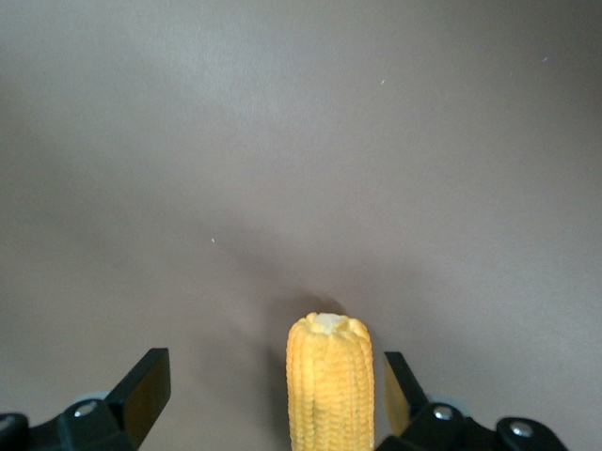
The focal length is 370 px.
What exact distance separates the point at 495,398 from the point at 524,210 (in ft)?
0.413

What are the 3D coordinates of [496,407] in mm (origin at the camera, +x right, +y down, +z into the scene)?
(129, 121, 241)

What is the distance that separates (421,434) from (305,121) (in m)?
0.183

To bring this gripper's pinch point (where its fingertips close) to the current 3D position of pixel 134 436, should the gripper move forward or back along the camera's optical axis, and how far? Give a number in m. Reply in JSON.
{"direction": "back", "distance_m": 0.046}

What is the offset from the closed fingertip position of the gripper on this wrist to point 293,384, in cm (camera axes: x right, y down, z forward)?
(0.5, 3.2, 4.6)

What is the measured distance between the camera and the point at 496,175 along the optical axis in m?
0.227

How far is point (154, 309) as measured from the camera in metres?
0.245

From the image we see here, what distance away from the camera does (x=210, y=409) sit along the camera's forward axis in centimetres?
25.0

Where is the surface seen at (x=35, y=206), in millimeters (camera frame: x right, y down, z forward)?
(-181, -14, 243)

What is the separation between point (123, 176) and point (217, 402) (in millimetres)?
166

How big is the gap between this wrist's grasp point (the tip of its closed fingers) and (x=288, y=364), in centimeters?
5.4

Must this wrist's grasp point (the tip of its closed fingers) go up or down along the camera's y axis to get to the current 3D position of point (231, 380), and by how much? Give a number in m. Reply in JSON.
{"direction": "down", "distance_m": 0.045}

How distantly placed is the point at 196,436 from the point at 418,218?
213 mm

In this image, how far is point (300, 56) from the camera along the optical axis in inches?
8.88

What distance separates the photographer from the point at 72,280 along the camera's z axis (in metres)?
0.246

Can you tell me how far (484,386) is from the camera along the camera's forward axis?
0.786ft

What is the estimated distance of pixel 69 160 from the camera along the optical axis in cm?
23.9

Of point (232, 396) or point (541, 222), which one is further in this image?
point (232, 396)

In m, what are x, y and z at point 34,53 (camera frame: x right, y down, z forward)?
(-0.174, -0.112, 0.233)

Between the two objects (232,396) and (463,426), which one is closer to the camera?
(463,426)

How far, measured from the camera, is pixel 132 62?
231 millimetres

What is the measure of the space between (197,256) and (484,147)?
7.74 inches

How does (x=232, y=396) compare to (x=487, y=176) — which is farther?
(x=232, y=396)

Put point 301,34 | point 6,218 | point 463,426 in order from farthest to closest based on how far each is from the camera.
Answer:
point 6,218
point 301,34
point 463,426

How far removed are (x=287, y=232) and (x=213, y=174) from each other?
6.0 centimetres

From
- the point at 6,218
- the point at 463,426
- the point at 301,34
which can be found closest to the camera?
the point at 463,426

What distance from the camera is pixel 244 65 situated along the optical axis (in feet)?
0.747
